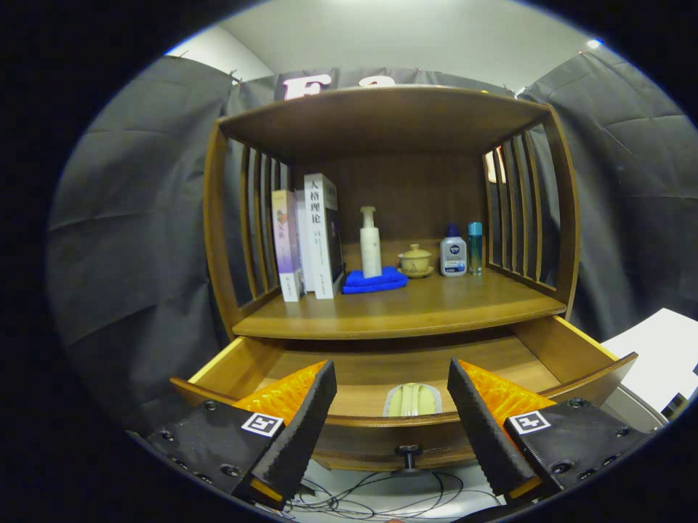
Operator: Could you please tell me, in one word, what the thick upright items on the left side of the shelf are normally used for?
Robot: Reading
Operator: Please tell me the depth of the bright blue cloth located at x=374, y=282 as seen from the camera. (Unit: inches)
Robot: 18.9
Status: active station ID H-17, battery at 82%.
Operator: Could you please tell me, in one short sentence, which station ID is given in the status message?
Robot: The active station ID is H-17.
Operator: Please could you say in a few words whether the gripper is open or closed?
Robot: The gripper is open.
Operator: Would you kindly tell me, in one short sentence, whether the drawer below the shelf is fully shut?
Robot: No, the drawer is pulled open.
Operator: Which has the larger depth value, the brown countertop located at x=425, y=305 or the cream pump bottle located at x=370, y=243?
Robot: cream pump bottle
